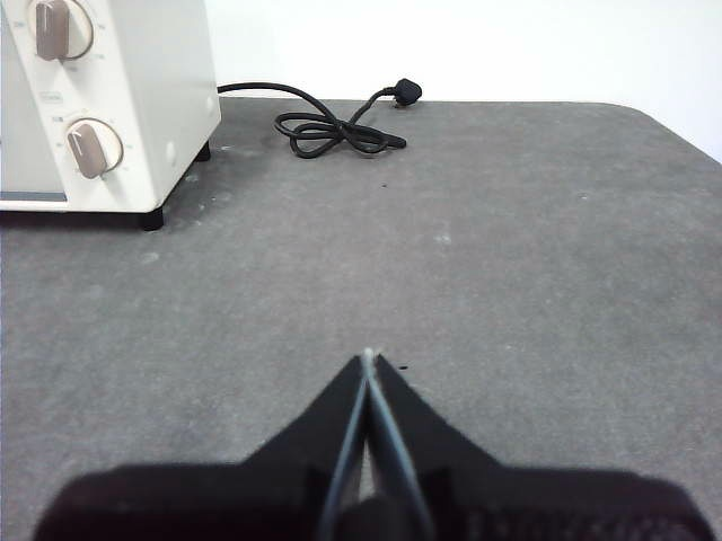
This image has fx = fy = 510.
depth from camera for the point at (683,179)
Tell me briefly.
About 0.527 m.
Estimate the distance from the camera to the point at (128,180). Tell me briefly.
It's roughly 0.361 m from the lens.
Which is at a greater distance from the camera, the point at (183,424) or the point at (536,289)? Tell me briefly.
My answer is the point at (536,289).
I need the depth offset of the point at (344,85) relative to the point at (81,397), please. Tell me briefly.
The point at (344,85) is farther by 0.457 m.
